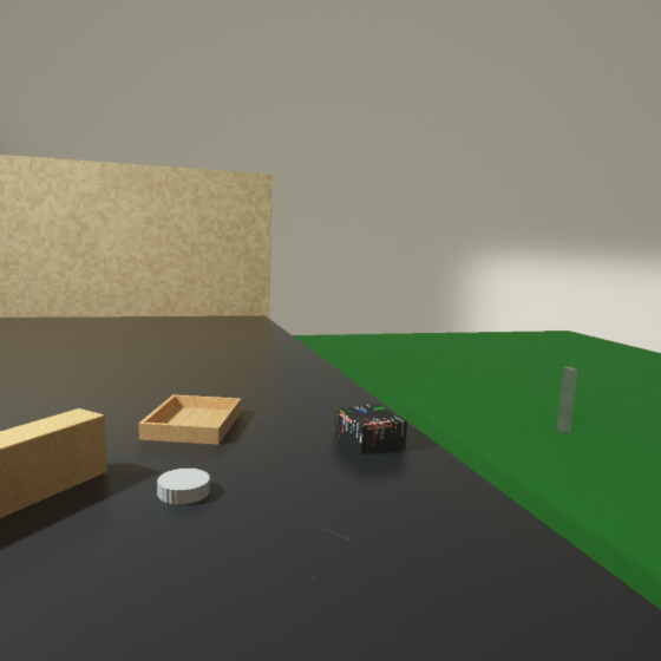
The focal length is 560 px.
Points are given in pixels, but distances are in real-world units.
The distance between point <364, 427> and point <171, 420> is 235 mm.
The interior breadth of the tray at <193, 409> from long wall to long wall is 79 mm.
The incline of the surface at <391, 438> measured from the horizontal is 90 degrees.
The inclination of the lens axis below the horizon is 10 degrees.
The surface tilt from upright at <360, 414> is 90 degrees.
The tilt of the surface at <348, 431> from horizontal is 90 degrees.
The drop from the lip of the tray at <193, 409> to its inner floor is 15 mm.
